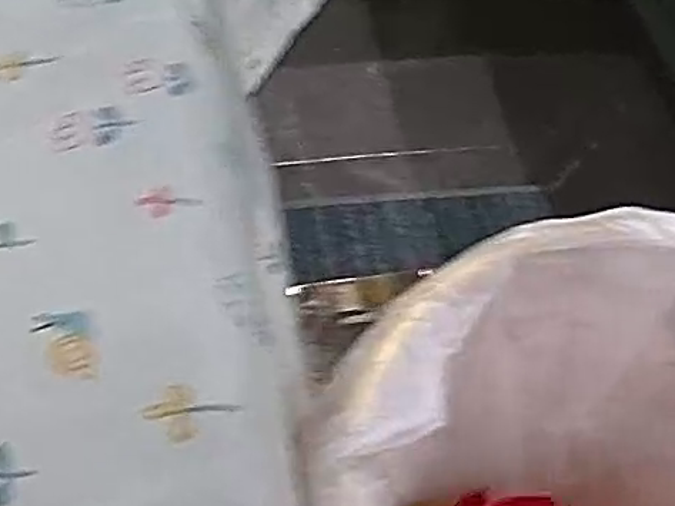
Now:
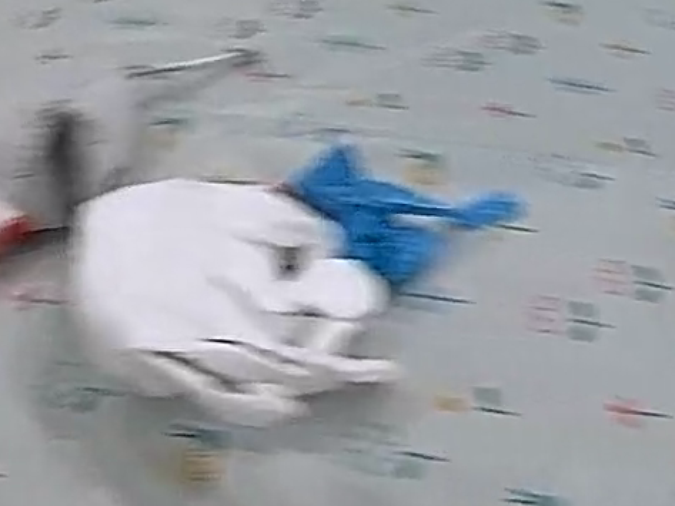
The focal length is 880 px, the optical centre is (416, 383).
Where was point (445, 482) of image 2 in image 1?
out of view
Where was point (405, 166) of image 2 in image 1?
out of view
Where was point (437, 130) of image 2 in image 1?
out of view
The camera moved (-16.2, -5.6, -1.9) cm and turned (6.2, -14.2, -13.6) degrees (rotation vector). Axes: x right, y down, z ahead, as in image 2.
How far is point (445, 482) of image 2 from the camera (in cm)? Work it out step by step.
In image 1: out of view, so can't triangulate
Estimated depth ≈ 24.5 cm
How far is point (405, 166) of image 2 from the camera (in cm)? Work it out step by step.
In image 1: out of view, so can't triangulate
Estimated depth ≈ 31.2 cm
